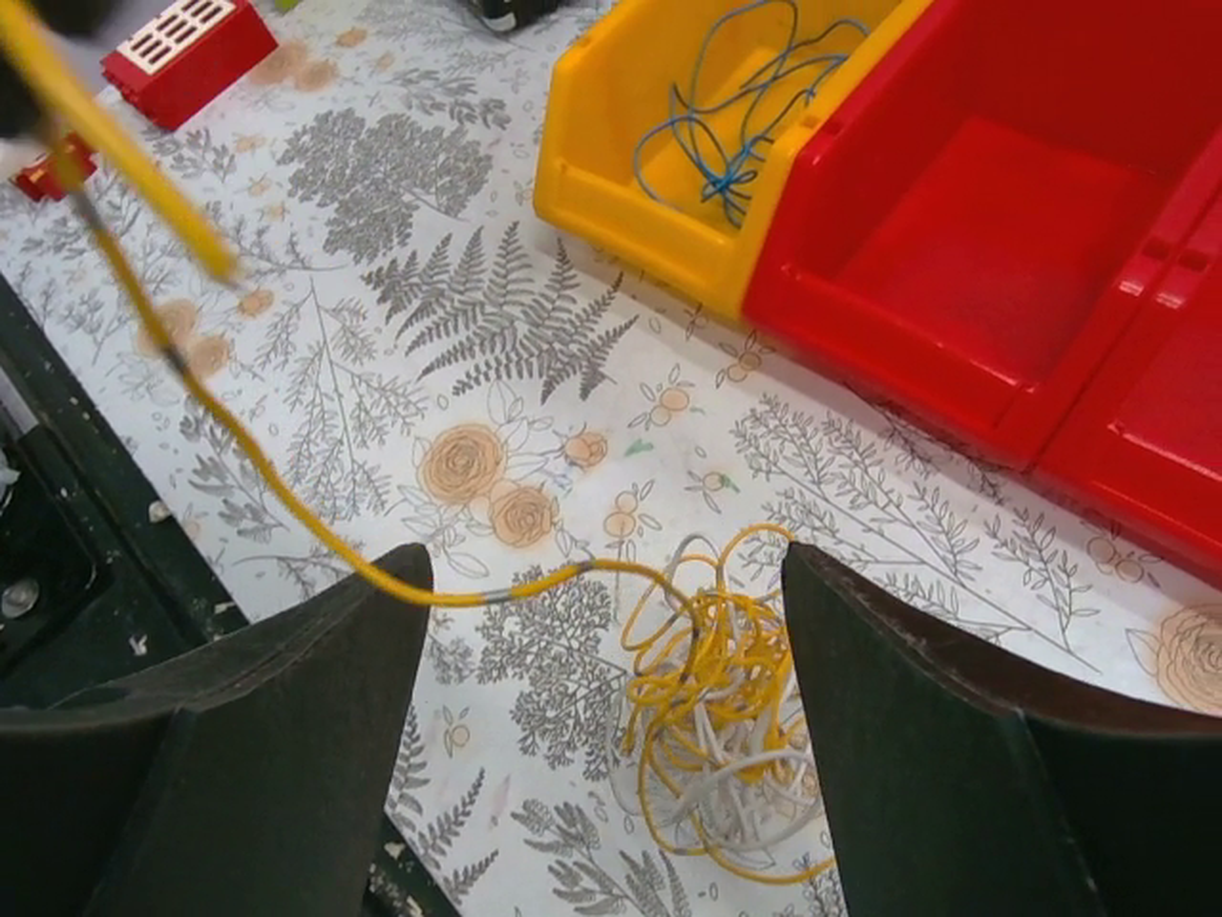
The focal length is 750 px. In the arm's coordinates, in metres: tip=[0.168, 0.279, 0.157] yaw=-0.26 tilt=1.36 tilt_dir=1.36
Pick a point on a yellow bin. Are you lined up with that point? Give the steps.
Yellow bin: at (613, 81)
Going straight down, the gripper lands at: (698, 698)
Gap right in the picture ≈ -0.016 m
Gap up in the picture ≈ 0.258 m
Picture right, in the arm's axes = (cos(yaw), sin(yaw)) = (cos(-0.26), sin(-0.26)) = (0.966, -0.257)
Picture up, in the arm's axes = (-sin(yaw), cos(yaw)) = (0.257, 0.966)
Move = gap right × picture right + gap up × picture up = -0.016 × (0.966, -0.257) + 0.258 × (0.257, 0.966) = (0.051, 0.253) m
New position = tip + move = (0.168, 0.279) + (0.051, 0.253) = (0.219, 0.532) m
Distance to move = √(0.051² + 0.253²) = 0.258 m
Lined up (within 0.02 m)? 0.258 ≥ 0.02, so no
